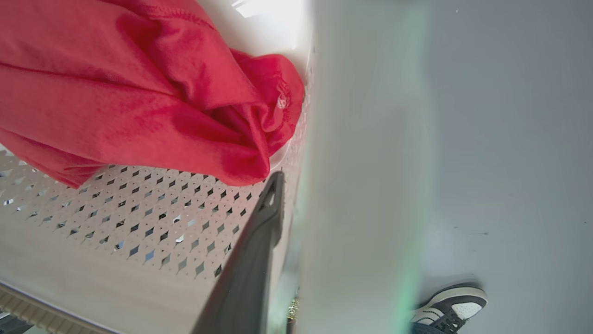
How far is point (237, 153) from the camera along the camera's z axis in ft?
0.557

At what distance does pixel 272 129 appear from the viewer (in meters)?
0.178

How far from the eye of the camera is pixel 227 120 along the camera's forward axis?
17.5 centimetres
